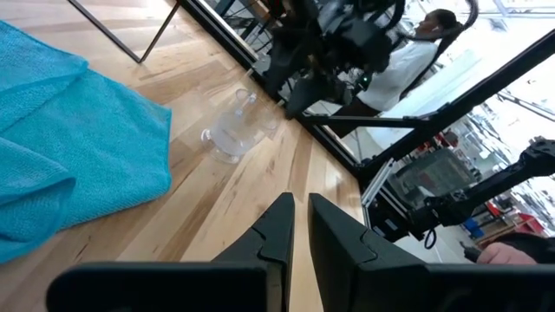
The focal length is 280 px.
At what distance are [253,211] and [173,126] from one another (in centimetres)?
15.4

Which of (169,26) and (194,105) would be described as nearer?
(194,105)

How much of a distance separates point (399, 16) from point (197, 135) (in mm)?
293

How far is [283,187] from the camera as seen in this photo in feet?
1.534

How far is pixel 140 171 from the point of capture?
27.5cm

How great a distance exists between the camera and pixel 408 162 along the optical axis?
3.331 metres

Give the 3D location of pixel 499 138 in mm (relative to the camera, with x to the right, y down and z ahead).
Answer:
(3088, -282, 3891)

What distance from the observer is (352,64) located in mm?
321

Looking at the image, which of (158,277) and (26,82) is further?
(26,82)

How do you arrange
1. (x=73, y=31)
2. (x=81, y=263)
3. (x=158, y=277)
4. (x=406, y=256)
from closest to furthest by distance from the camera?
(x=158, y=277) → (x=406, y=256) → (x=81, y=263) → (x=73, y=31)

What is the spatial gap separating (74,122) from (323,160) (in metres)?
0.527

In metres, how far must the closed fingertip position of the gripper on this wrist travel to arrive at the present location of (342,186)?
0.579

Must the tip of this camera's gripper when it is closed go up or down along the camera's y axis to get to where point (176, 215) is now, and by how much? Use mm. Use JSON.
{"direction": "down", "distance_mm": 38}

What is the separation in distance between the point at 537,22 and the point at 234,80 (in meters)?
4.649

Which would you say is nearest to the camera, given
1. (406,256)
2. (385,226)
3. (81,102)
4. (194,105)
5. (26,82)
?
(406,256)

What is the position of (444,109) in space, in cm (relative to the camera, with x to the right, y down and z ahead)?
(39.1, -11.6, 66.0)

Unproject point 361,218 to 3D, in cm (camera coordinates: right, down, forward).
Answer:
(18.2, 13.5, 62.5)

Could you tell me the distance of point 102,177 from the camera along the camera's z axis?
24.1cm

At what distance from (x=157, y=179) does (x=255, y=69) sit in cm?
50.4

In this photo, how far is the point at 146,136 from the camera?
1.037 feet

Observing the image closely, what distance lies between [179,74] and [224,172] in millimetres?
203

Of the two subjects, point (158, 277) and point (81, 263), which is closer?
point (158, 277)

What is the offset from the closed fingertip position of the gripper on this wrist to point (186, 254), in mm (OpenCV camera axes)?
(-96, 70, 149)

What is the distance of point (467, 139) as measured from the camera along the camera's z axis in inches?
161.29

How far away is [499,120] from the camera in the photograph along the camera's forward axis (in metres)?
3.925

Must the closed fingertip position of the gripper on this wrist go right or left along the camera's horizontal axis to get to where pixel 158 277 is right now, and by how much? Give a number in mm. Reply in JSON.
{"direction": "left", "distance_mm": 25}

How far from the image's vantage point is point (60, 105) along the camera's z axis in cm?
25.6
